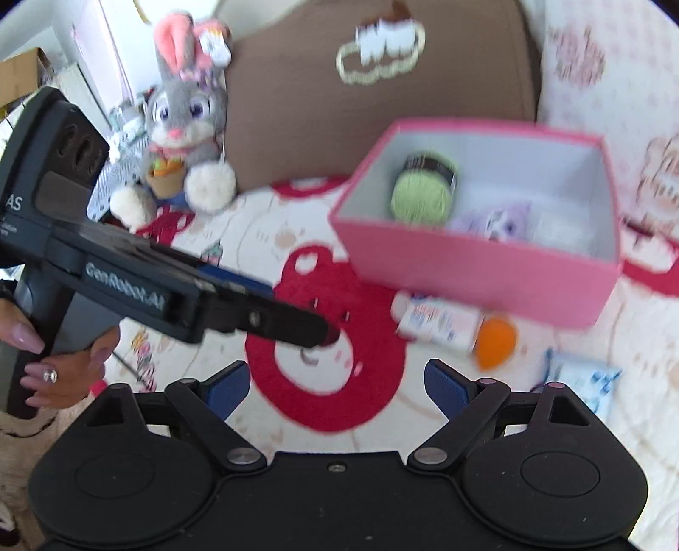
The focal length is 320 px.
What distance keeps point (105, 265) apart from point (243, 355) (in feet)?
1.045

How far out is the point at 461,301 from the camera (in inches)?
12.62

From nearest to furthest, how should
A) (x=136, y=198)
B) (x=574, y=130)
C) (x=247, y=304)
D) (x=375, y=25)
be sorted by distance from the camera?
(x=247, y=304), (x=574, y=130), (x=375, y=25), (x=136, y=198)

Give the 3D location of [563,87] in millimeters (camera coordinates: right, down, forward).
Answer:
(273, -247, 243)

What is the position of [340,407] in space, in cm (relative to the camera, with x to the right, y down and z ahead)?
(0.3, 11.6, 30.7)

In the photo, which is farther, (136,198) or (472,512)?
(136,198)

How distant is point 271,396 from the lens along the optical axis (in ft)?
1.104

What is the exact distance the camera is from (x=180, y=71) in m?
0.496

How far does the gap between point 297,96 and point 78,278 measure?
0.496 metres

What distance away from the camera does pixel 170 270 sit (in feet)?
0.326

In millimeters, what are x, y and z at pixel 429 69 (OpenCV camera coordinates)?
(117, -285, 314)

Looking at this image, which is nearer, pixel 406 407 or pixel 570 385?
pixel 570 385

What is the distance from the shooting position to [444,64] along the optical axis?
30.0 centimetres

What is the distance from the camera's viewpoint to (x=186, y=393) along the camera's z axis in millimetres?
79

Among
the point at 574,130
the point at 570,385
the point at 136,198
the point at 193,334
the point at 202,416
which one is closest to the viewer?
the point at 202,416

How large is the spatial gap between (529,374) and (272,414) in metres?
0.268

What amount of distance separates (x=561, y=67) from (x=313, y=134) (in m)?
0.398

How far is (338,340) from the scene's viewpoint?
35.7 centimetres

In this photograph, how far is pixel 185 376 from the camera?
1.305 ft

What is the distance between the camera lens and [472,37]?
25.9 centimetres

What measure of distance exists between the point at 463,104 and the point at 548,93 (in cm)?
12.0

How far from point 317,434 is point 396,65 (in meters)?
0.456
